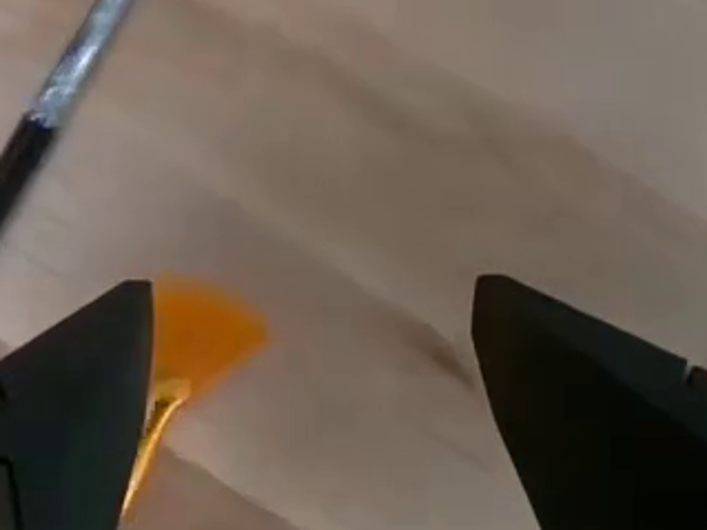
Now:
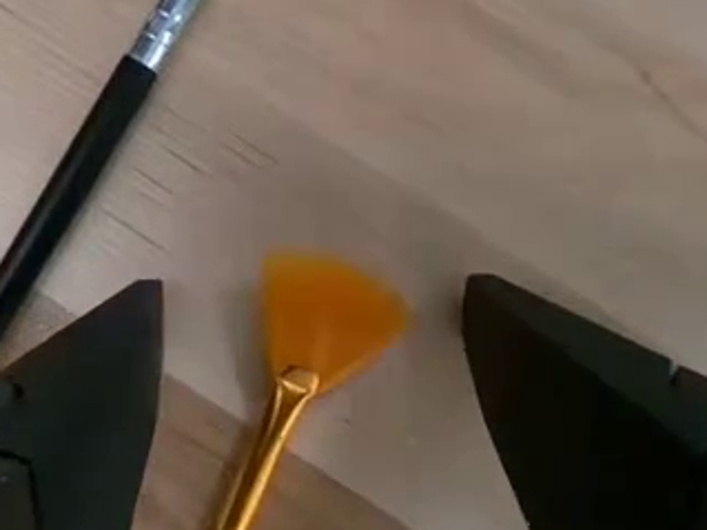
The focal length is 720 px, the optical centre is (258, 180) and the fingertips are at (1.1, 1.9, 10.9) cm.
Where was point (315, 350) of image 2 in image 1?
[186, 362]
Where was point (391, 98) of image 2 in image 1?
[258, 146]
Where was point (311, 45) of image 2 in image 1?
[189, 99]
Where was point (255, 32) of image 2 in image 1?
[144, 88]
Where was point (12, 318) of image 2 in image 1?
out of view
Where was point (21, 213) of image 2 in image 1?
out of view
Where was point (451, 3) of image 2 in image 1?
[315, 66]
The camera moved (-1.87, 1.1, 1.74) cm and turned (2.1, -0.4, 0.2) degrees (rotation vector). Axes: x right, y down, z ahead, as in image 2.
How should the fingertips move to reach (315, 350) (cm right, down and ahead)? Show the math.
In image 1: (186, 362)
Lens distortion: small
Corrected for the turn = (186, 362) rotated by (-2.1, 0.4, -0.2) degrees = (191, 390)
Shift in x = 191 − 315 = -124 px
Pixels from centre = 191 − 258 = -67 px
Depth = (focal length × move right − pixels from centre × move ahead) ÷ shift = (720 × (-1.87) − (-67) × 1.74) ÷ (-124) = (-1346.4 − (-116.58)) ÷ (-124) = -1229.82 ÷ (-124) = 9.9 cm
Right of the camera = (x − centre x) × depth ÷ focal length = (315 − 258) × 9.9 ÷ 720 = 0.8 cm
Down from the camera = (y − centre y) × depth ÷ focal length = (350 − 180) × 9.9 ÷ 720 = 2.3 cm
From the fingertips = (right, down, depth) − fingertips = (0.8, 2.3, 9.9) − (1.1, 1.9, 10.9) = (-0.3, 0.4, -1.0) cm
Between the fingers? yes
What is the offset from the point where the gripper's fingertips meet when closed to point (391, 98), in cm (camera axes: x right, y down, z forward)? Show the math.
In image 1: (258, 146)
Lens distortion: small
Corrected for the turn = (258, 146) rotated by (-2.1, 0.4, -0.2) degrees = (263, 172)
Shift in x = 263 − 391 = -128 px
Pixels from centre = 263 − 258 = 5 px
Depth = (focal length × move right − pixels from centre × move ahead) ÷ shift = (720 × (-1.87) − 5 × 1.74) ÷ (-128) = (-1346.4 − 8.7) ÷ (-128) = -1355.1 ÷ (-128) = 10.6 cm
Right of the camera = (x − centre x) × depth ÷ focal length = (391 − 258) × 10.6 ÷ 720 = 2.0 cm
Down from the camera = (y − centre y) × depth ÷ focal length = (98 − 180) × 10.6 ÷ 720 = -1.2 cm
From the fingertips = (right, down, depth) − fingertips = (2.0, -1.2, 10.6) − (1.1, 1.9, 10.9) = (0.9, -3.1, -0.3) cm
Between the fingers? no
